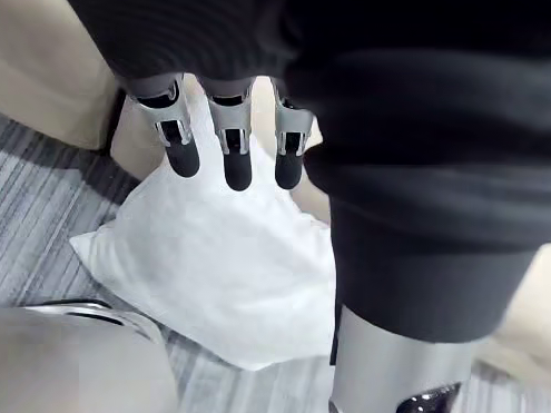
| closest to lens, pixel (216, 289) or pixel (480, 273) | pixel (480, 273) |
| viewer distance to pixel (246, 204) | 37.0 cm |
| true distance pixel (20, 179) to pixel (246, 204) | 37.4 cm |
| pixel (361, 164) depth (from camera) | 5.8 cm |
